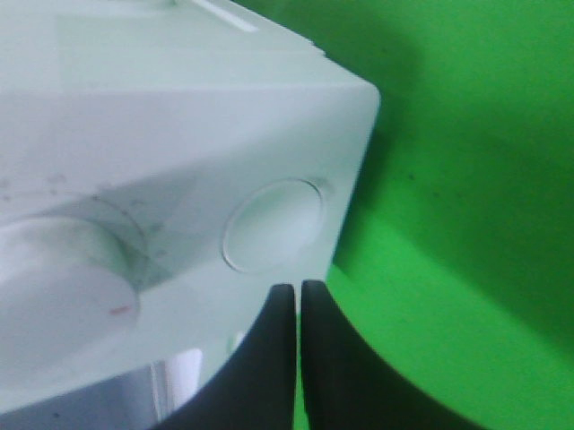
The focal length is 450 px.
lens-to-round button at column 274, row 225 distance: 134 mm
point column 467, row 56 observed depth: 122 mm
nearest pick (point column 342, row 172, point column 176, row 124): point column 176, row 124
point column 102, row 370 depth from viewpoint: 128 mm
point column 427, row 156 minus point column 73, row 190 depth: 44 mm
point column 160, row 114 depth from viewpoint: 98 mm
